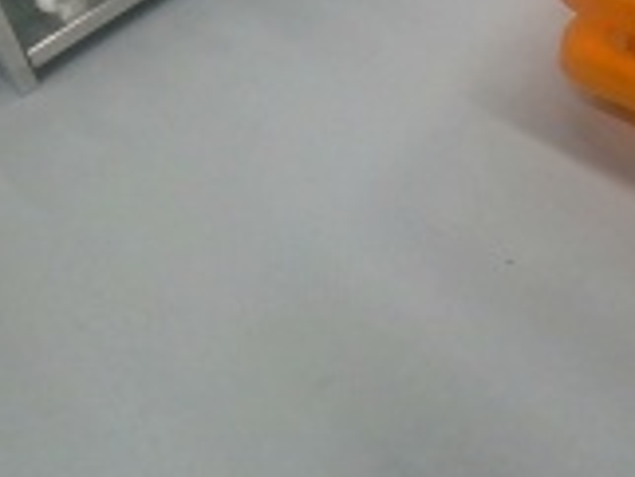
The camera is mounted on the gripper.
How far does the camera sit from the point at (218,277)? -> 215 mm.
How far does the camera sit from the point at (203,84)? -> 262 mm.
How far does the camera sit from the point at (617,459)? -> 173 mm.
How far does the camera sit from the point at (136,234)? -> 228 mm.
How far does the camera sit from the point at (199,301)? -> 211 mm.
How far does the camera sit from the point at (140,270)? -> 220 mm.
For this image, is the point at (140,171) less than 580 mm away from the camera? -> Yes.
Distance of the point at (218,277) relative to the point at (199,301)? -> 8 mm.
